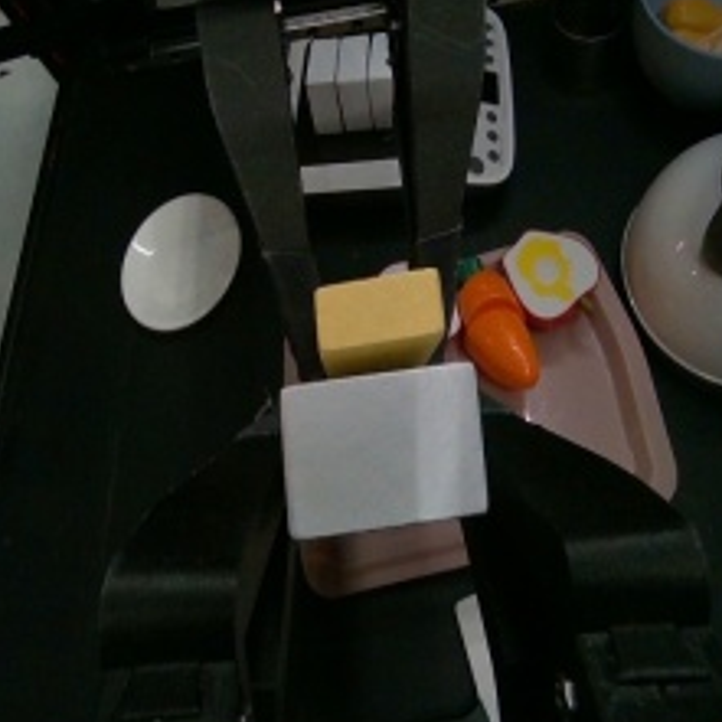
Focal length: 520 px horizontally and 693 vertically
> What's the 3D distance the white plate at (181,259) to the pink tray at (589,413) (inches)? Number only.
13.0
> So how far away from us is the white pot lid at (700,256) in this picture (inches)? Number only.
12.2
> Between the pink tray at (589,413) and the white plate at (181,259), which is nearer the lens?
pink tray
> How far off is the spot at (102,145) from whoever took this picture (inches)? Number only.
20.3
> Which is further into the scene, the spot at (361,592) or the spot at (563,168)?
spot at (563,168)
